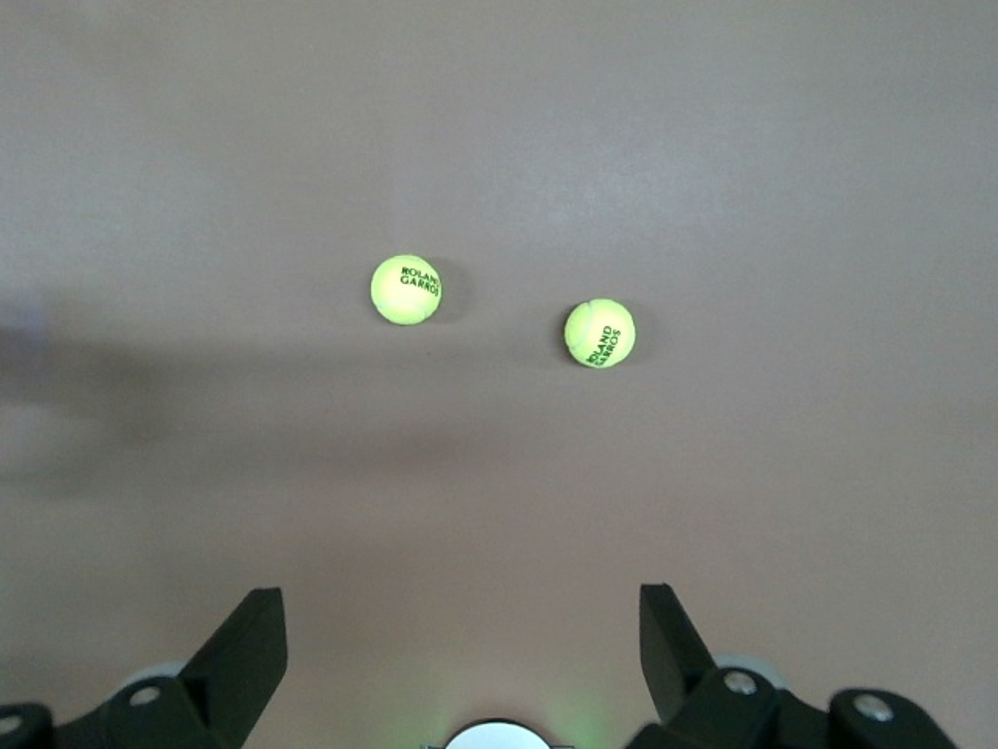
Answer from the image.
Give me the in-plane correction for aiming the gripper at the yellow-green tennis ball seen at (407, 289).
left by 74mm, up by 94mm
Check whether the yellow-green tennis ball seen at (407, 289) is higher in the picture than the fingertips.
yep
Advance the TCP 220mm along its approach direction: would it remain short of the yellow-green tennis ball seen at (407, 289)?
yep
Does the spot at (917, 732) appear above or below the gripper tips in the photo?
below
